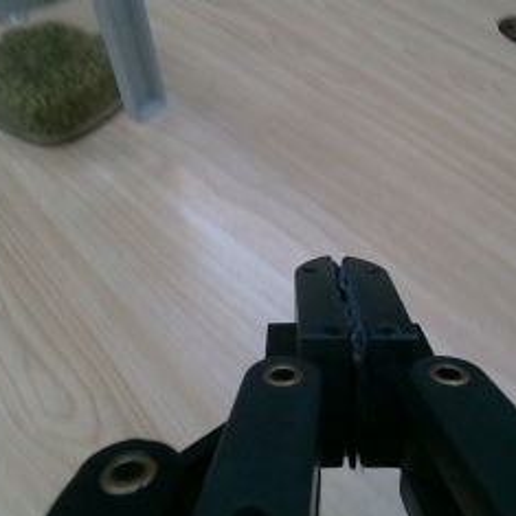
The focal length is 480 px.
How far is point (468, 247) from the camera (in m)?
0.23
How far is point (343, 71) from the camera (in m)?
0.31
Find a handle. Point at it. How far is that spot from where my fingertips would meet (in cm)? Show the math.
Where the fingertips would meet: pixel (335, 291), depth ≈ 11.2 cm
Handle: pixel (139, 102), depth ≈ 23.0 cm
Ahead = object depth - fingertip depth = 23.0 - 11.2 = 11.8 cm
Right of the fingertips ≈ -8.5 cm
Down from the fingertips ≈ -8.4 cm
Total distance = √(ahead² + right² + down²) = √(11.8² + (-8.5)² + (-8.4)²) = 16.8 cm
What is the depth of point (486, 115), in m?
0.30
